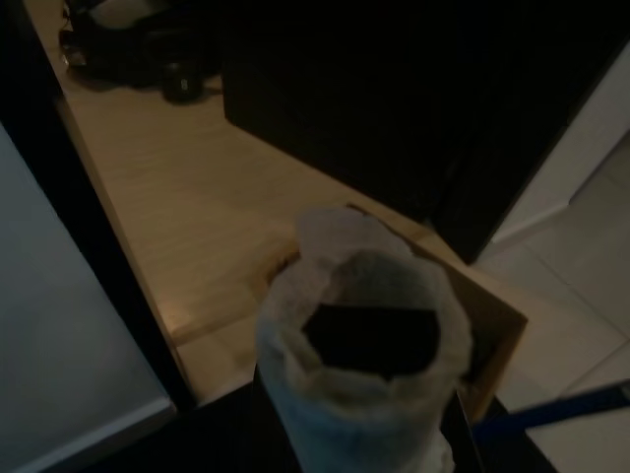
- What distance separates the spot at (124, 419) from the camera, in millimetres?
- 575mm
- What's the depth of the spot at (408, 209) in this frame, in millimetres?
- 1046mm
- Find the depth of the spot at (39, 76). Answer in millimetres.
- 233mm
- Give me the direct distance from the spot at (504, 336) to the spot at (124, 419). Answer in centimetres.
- 67.9cm
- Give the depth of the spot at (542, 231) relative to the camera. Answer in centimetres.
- 108.4cm
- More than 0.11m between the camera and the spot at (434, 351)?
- no
